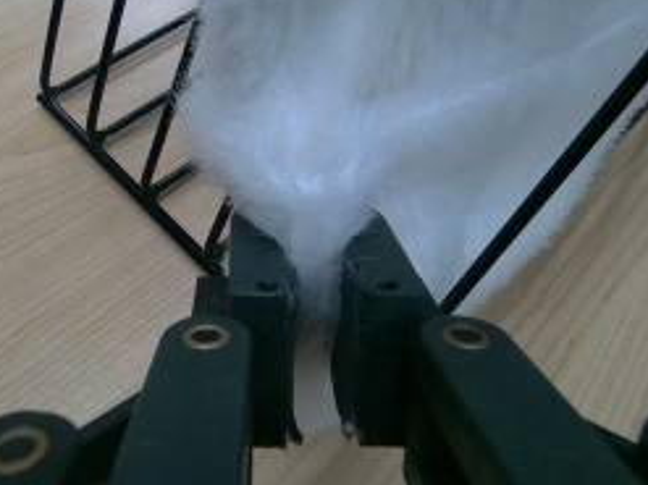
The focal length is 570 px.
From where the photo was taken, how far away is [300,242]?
0.294 ft

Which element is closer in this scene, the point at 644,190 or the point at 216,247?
the point at 216,247

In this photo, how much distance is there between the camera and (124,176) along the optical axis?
0.184 meters

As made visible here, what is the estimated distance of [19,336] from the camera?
0.157 m

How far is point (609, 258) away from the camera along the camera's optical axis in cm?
20.0

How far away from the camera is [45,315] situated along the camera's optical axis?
161 mm

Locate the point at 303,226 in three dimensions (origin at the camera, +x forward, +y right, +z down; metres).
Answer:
(0.089, -0.004, -0.003)

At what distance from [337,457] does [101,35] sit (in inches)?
7.26

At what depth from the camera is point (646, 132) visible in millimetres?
233

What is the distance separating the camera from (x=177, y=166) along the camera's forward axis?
7.63 inches

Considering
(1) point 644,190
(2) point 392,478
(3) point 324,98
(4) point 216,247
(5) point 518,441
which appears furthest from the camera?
(1) point 644,190

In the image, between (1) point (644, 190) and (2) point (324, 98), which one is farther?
(1) point (644, 190)

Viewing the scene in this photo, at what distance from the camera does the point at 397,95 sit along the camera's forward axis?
0.100 meters

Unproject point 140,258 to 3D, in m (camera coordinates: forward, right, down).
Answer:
(0.175, -0.058, 0.005)

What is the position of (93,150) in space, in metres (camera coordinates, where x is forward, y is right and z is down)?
(0.189, -0.081, -0.032)

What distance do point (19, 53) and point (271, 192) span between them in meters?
0.183

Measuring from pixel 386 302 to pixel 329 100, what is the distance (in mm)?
36

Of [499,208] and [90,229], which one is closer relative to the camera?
[499,208]

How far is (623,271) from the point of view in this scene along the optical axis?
198mm

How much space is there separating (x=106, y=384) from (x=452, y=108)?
0.381ft

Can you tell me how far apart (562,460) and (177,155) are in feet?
0.549

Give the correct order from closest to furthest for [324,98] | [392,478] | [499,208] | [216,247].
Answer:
[324,98], [499,208], [392,478], [216,247]
